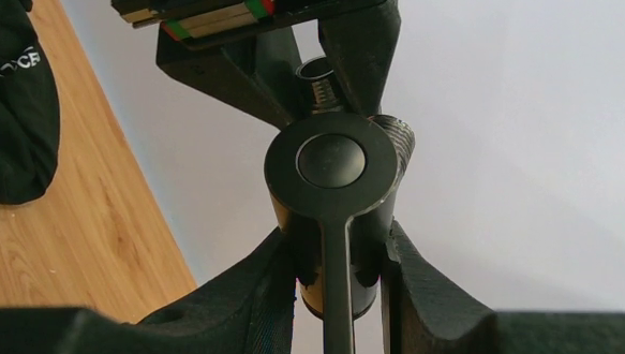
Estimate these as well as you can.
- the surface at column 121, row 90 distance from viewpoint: 77.7 cm
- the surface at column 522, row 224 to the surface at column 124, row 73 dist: 70.6 cm
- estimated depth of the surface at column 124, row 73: 77.5 cm
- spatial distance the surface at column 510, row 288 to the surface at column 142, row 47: 73.3 cm
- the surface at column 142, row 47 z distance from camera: 77.1 cm
